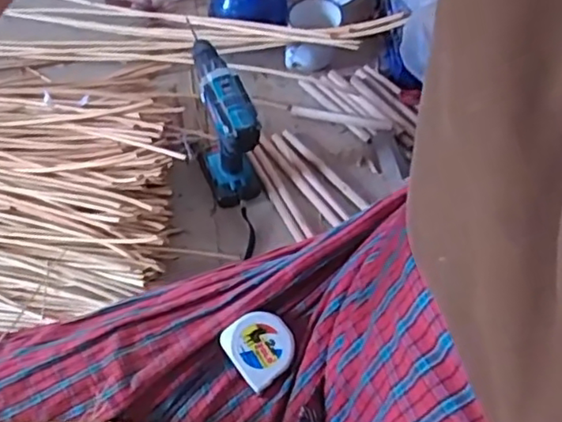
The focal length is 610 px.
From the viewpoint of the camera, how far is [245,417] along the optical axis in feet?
1.529

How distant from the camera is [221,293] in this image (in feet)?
1.681

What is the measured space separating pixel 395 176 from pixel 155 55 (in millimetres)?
470

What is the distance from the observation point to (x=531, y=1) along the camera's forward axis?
0.753 feet

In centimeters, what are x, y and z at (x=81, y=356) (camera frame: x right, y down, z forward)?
(-16.3, 11.9, 47.4)

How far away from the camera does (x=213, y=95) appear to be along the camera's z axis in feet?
2.748

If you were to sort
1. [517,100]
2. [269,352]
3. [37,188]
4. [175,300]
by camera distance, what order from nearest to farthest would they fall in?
[517,100] → [269,352] → [175,300] → [37,188]

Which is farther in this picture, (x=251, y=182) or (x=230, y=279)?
(x=251, y=182)

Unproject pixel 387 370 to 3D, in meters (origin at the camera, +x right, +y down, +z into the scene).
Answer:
(0.065, 0.099, 0.387)

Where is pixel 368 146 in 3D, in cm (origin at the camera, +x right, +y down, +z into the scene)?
(14.0, -10.6, 104.3)

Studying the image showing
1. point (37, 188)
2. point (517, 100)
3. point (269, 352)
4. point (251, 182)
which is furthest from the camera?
point (251, 182)

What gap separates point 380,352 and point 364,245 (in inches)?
4.34

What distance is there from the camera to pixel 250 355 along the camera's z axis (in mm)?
466

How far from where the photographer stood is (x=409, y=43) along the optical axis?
913 mm

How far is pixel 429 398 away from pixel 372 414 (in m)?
0.054

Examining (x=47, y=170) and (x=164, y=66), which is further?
(x=164, y=66)

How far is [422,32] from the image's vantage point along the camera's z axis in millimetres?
897

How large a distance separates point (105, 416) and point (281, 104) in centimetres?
73.2

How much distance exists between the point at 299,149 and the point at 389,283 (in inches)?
25.65

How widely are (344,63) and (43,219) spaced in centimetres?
59.9

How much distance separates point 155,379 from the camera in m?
0.467

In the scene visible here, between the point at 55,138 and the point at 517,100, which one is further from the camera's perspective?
the point at 55,138

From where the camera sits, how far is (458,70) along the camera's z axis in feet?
0.827
